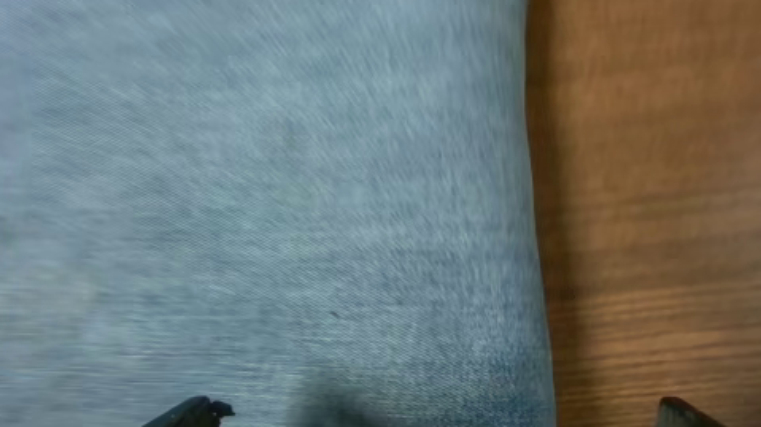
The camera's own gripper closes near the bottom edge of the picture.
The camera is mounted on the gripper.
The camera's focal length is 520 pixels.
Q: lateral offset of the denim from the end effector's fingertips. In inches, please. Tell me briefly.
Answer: Close to 2.0 inches left.
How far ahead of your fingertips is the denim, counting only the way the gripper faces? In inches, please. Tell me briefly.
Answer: Looks like 1.9 inches.
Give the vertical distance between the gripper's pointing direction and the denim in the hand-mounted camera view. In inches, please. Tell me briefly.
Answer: Approximately 0.7 inches up.
